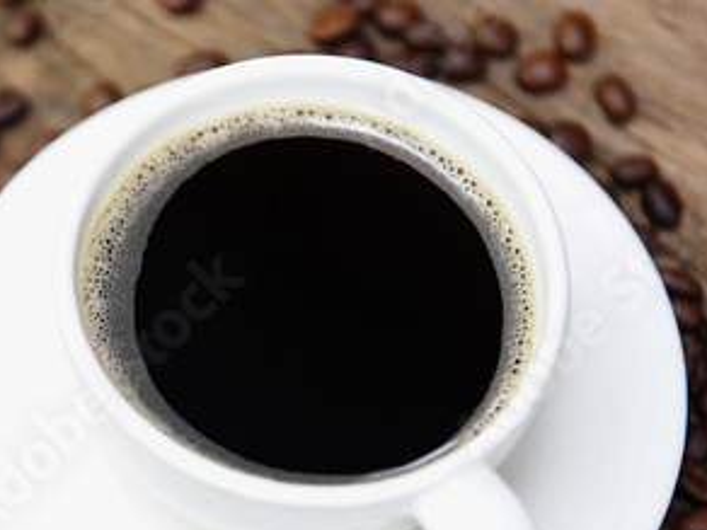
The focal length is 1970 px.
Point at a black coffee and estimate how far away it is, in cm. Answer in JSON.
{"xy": [308, 306], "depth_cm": 37.1}
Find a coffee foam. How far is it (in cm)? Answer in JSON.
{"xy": [240, 131], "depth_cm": 37.3}
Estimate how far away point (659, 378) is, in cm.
38.2
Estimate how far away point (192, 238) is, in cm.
37.6
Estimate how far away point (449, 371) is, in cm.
36.5
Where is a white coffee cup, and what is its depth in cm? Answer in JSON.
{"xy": [407, 502], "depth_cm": 33.2}
